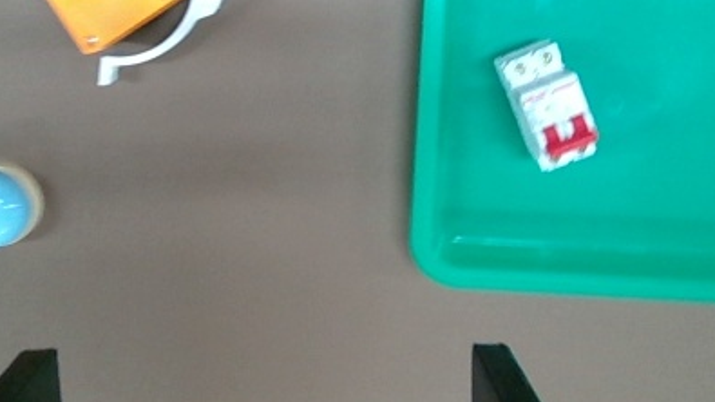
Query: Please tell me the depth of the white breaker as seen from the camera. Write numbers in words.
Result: Four hundred twenty-two millimetres.
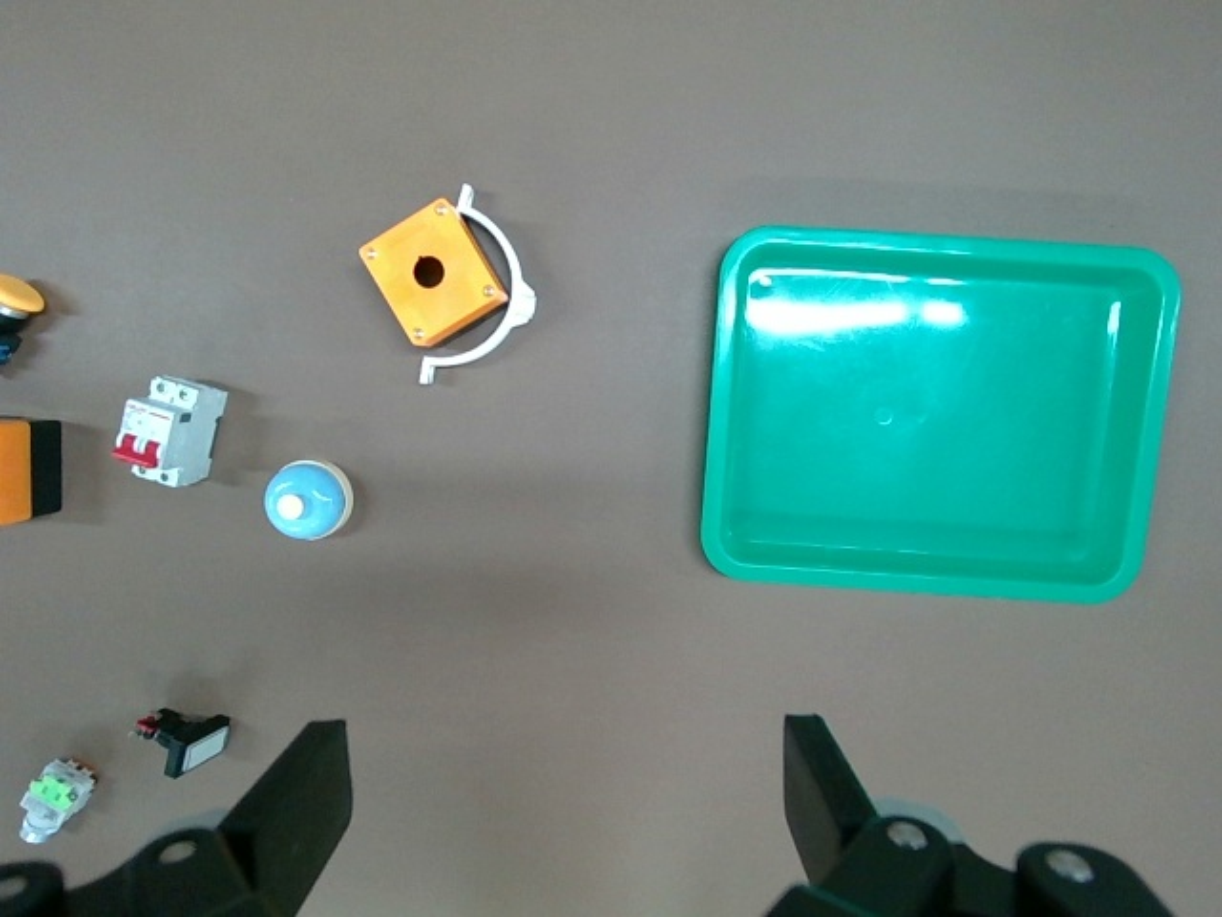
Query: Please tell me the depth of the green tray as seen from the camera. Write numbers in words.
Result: Five hundred sixty-seven millimetres.
